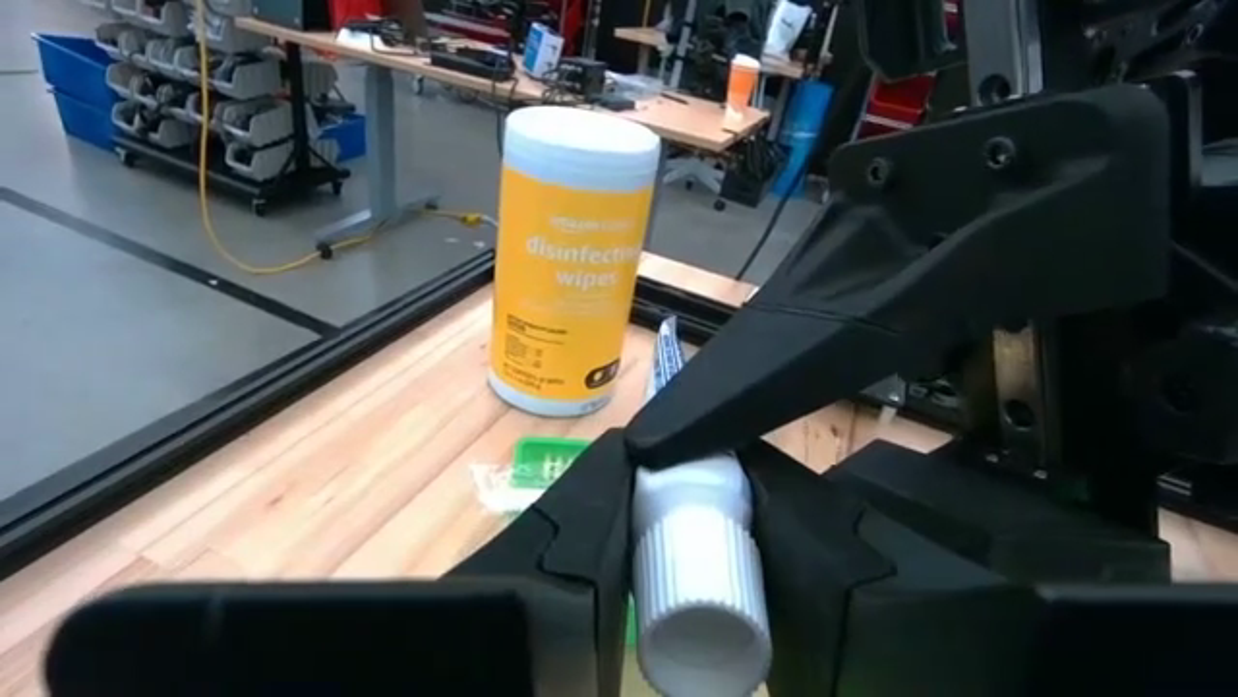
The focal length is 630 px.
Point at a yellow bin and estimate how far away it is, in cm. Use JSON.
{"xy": [577, 184], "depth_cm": 39.4}
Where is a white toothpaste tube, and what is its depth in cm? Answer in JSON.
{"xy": [699, 587], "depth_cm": 7.2}
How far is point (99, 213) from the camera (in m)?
2.44
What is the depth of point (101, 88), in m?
2.78
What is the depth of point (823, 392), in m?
0.09
